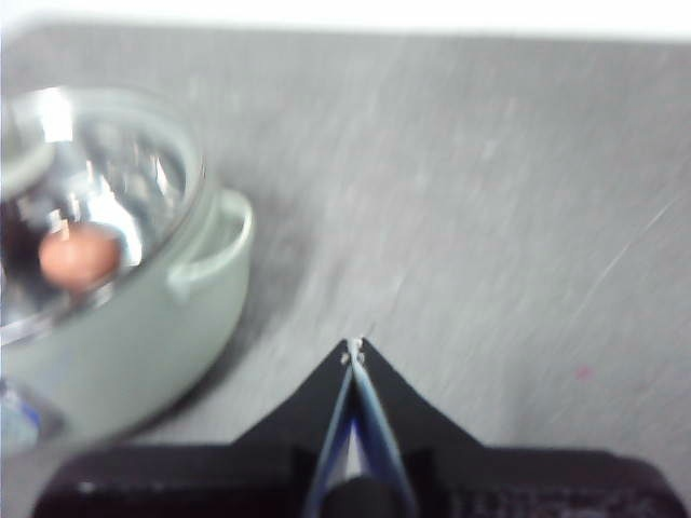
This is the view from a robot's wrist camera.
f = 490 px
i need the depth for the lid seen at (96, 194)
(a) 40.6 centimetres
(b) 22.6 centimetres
(a)
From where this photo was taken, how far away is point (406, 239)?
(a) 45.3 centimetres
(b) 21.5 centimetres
(a)
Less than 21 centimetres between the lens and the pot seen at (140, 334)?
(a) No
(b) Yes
(a)
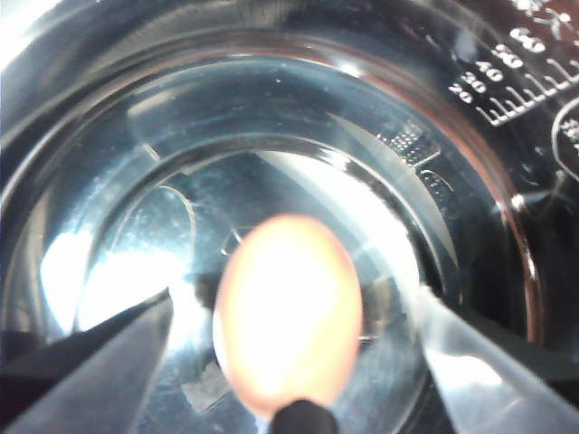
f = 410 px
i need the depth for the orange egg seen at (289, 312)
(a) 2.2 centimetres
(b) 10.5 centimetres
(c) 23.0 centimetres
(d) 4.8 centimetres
(b)
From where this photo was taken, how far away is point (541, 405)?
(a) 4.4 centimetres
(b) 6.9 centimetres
(b)
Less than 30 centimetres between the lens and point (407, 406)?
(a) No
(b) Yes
(b)
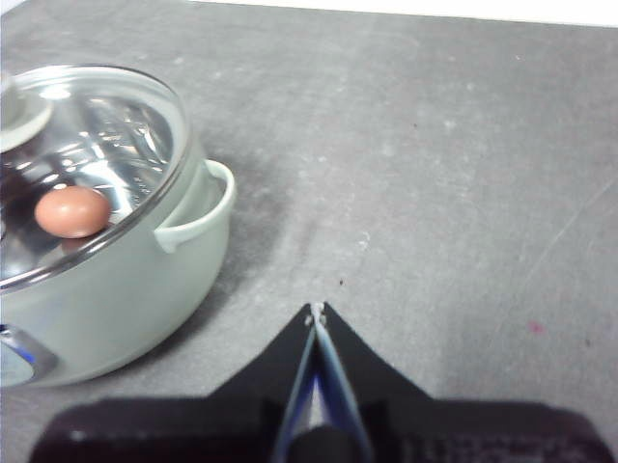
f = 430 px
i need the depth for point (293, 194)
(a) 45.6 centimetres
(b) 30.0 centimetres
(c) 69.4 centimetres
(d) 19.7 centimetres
(a)
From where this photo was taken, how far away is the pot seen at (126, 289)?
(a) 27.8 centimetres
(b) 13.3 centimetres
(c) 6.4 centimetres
(a)
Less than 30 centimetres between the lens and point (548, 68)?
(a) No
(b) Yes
(a)
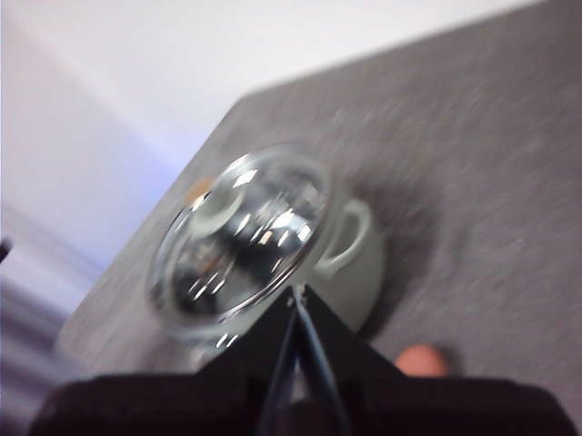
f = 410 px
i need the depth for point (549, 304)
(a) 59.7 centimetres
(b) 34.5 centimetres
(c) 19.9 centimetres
(b)
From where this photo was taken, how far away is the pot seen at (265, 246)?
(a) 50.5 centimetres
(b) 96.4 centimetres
(a)
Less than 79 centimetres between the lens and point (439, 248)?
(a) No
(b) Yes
(b)
